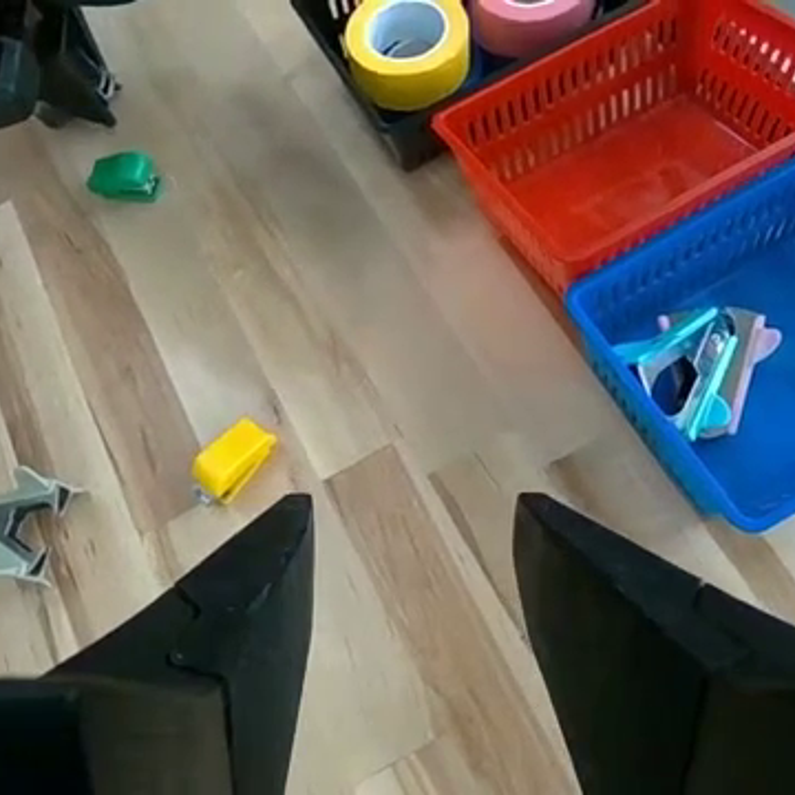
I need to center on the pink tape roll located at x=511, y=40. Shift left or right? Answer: Right
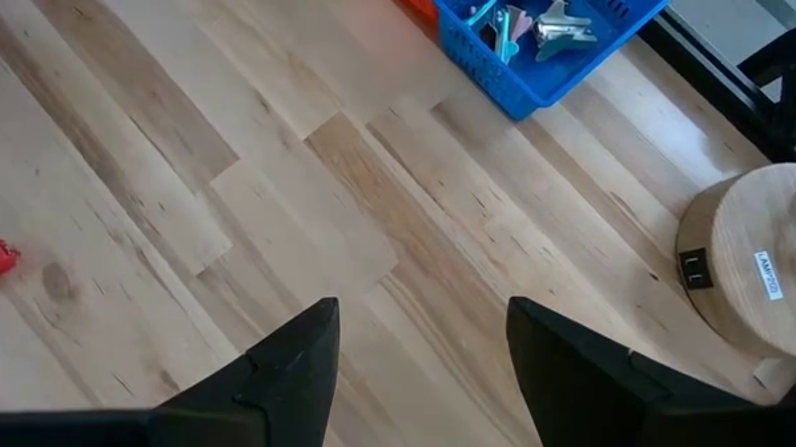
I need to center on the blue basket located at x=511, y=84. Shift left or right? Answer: Right
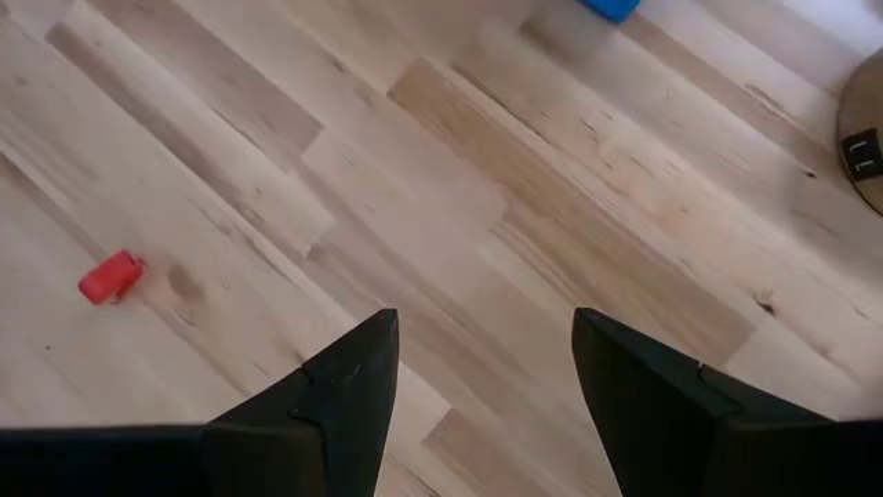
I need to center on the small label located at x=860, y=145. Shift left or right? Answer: Right
